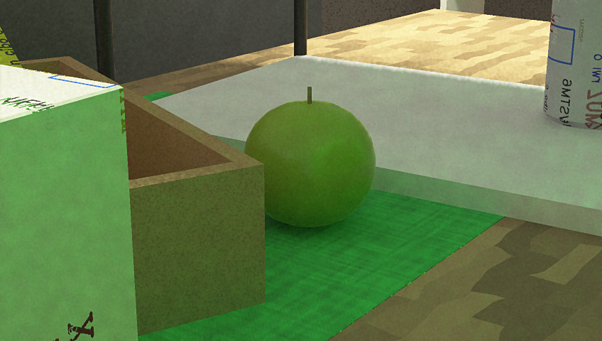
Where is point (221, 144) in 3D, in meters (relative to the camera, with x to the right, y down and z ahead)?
(-0.042, -0.014, 0.495)

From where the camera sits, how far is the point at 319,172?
544 mm

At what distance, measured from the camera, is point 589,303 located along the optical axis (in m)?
0.489

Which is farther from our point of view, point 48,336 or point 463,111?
point 463,111

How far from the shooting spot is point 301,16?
38.73 inches

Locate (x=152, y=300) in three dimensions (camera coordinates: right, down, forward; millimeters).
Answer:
(-71, 62, 452)

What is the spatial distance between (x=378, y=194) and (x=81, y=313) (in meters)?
0.380

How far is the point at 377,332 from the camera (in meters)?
0.459

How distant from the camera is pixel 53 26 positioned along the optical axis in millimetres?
1133

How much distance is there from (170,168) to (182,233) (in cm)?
9.6

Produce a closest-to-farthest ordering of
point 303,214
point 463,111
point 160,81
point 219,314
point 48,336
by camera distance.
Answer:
point 48,336 → point 219,314 → point 303,214 → point 463,111 → point 160,81

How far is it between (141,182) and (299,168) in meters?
0.128

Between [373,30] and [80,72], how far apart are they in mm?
642

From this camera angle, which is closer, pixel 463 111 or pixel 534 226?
pixel 534 226

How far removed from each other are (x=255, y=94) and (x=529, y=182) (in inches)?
11.85

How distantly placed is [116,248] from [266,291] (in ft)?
0.710

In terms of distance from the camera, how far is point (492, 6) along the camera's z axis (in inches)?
171.32

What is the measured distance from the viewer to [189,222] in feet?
1.480

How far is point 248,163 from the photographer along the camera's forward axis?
0.466 m

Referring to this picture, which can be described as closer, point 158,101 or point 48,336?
point 48,336

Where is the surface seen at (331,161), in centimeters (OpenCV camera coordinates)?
(1.7, -0.5, 54.5)

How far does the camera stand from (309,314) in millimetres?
476

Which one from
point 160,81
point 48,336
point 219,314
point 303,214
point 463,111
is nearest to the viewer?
point 48,336
